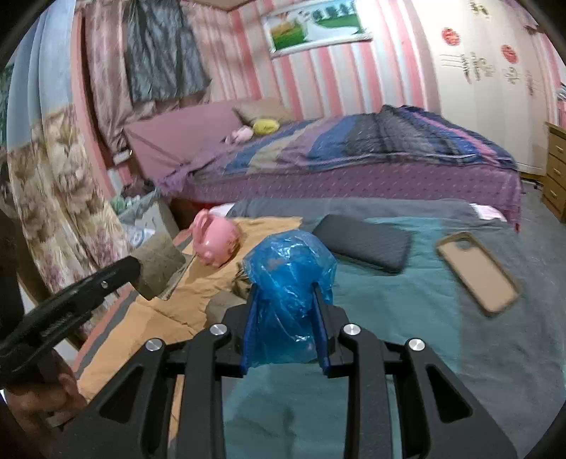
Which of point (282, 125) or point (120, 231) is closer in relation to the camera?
point (120, 231)

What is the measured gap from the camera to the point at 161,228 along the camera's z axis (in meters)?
1.330

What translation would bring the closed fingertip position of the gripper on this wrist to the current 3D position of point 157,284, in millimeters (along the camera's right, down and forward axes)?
(-104, 7, 25)

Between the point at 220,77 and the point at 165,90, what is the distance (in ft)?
3.286

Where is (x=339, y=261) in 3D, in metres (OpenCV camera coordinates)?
(0.078, 0.042, 0.296)

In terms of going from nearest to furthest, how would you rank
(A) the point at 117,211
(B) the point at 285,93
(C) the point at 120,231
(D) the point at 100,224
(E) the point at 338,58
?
(D) the point at 100,224
(C) the point at 120,231
(A) the point at 117,211
(E) the point at 338,58
(B) the point at 285,93

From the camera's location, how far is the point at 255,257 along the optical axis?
0.121m

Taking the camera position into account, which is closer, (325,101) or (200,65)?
(200,65)

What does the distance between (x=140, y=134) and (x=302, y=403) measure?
5.907 feet

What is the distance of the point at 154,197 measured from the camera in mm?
1245

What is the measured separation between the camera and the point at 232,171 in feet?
3.452

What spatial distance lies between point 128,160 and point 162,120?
0.446 metres

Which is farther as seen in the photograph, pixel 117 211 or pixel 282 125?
pixel 282 125

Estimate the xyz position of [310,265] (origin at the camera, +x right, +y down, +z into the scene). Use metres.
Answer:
(0.014, 0.018, 0.113)

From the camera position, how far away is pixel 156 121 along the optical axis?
137.9 centimetres

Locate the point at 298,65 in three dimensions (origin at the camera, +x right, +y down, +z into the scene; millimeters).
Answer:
(177, -2082, 2128)

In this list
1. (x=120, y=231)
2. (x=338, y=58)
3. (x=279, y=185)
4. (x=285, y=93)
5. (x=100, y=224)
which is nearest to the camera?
(x=100, y=224)

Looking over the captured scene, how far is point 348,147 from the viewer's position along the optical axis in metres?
0.826

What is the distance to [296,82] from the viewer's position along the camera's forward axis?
2.278m

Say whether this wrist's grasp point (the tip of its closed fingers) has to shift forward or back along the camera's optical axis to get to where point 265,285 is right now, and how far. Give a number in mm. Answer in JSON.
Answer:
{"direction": "back", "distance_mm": 20}

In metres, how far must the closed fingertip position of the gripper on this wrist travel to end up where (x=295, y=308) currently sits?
0.026

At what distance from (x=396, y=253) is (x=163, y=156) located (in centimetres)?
171.5

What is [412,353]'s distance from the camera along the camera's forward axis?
57 millimetres

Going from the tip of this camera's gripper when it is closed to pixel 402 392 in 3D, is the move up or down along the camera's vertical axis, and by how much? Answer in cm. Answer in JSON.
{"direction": "down", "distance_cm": 2.0}

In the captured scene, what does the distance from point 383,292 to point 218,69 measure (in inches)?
111.45

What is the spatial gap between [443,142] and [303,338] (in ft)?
3.107

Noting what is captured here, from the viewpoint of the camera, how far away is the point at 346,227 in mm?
326
